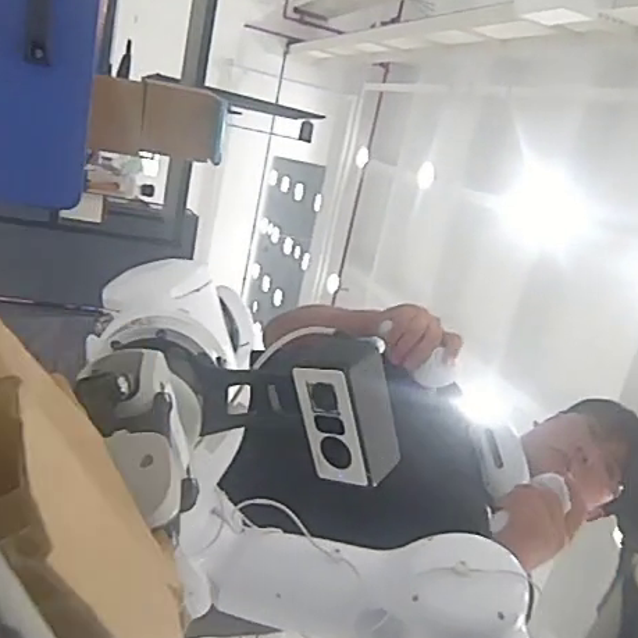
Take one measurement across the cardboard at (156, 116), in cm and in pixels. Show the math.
Physical span ≈ 8.2 cm
Edge pixels: (153, 152), (160, 80)
Span in the image = √((160 − 153)² + (152 − 80)²) = 72 px
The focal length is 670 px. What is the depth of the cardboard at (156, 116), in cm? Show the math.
Depth = focal length × physical span / span in the image = 670 × 8.2 / 72 = 76.3 cm
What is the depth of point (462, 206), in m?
6.900
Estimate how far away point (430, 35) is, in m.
6.565
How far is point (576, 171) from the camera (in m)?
5.979
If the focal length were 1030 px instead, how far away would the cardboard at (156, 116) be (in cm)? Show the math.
Depth = focal length × physical span / span in the image = 1030 × 8.2 / 72 = 117.3 cm
